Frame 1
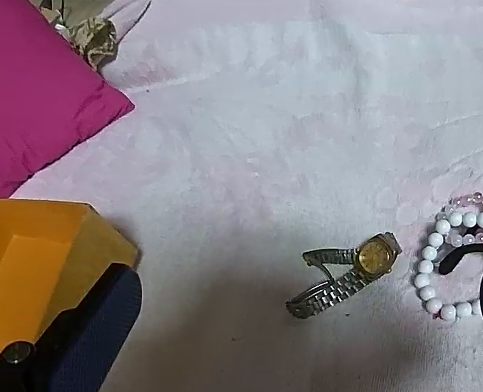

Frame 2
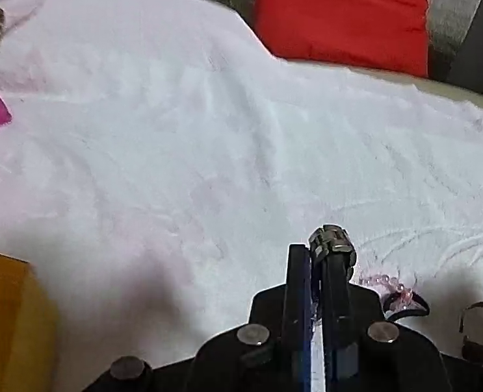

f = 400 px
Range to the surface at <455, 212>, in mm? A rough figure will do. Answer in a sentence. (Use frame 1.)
The surface at <455, 212> sits about 241 millimeters away.

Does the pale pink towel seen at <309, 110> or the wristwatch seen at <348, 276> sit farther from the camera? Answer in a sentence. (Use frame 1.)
The pale pink towel is more distant.

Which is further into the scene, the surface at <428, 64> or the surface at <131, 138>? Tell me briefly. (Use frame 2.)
Farther: the surface at <428, 64>

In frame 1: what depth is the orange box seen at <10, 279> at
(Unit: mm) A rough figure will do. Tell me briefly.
Close to 349 millimeters.

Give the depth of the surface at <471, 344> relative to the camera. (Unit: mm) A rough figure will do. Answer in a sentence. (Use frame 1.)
The depth is 184 millimeters.

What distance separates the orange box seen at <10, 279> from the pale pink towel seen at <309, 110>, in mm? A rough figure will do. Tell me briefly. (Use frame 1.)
About 348 millimeters, straight-line.

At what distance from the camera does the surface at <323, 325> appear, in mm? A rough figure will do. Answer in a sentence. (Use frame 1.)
That's 231 millimeters.

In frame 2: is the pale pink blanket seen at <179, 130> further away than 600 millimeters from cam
nope

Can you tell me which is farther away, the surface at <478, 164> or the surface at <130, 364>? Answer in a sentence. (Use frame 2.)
The surface at <478, 164> is further away.

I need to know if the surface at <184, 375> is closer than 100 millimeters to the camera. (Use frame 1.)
nope

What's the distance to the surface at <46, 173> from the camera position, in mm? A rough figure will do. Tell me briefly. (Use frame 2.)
About 359 millimeters.

